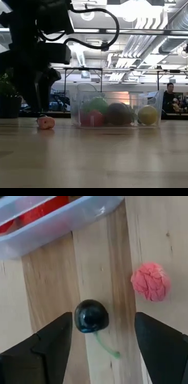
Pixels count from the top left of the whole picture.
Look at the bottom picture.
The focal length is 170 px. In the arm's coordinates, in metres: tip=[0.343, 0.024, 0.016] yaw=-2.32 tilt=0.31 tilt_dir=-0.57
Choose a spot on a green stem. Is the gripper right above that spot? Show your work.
Green stem: at (104, 346)
Going straight down, the gripper lands at: (106, 316)
Gap right in the image ≈ -0.001 m
Gap up in the image ≈ -0.025 m
Image right, in the arm's axes = (cos(yaw), sin(yaw)) = (cos(-2.32), sin(-2.32)) = (-0.681, -0.732)
Image up, in the arm's axes = (-sin(yaw), cos(yaw)) = (0.732, -0.681)
Move = gap right * image right + gap up * image up = -0.001 * (-0.681, -0.732) + (-0.025) * (0.732, -0.681) = (-0.018, 0.018) m
New position = tip + move = (0.343, 0.024) + (-0.018, 0.018) = (0.325, 0.042) m
Distance to move = sqrt((-0.018)^2 + 0.018^2) = 0.025 m
Lined up (within 0.02 m)? 0.025 >= 0.02, so no
